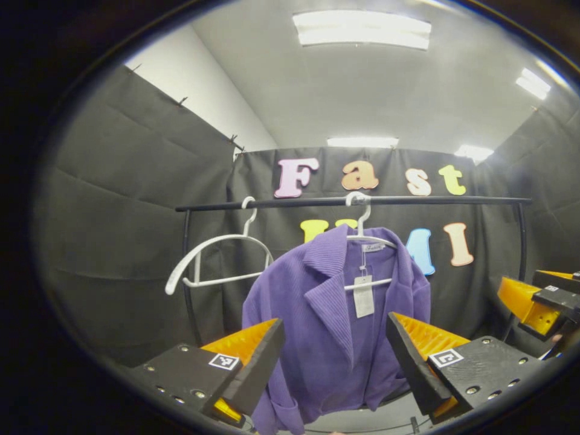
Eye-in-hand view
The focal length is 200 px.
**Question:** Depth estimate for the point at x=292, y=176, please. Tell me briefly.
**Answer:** Its depth is about 127 centimeters.

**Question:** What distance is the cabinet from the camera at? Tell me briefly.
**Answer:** This photo doesn't show any cabinet.

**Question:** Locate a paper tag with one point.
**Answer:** x=363, y=296

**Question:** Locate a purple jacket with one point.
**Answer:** x=328, y=326

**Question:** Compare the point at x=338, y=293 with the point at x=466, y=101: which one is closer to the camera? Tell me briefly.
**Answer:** The point at x=338, y=293 is closest.

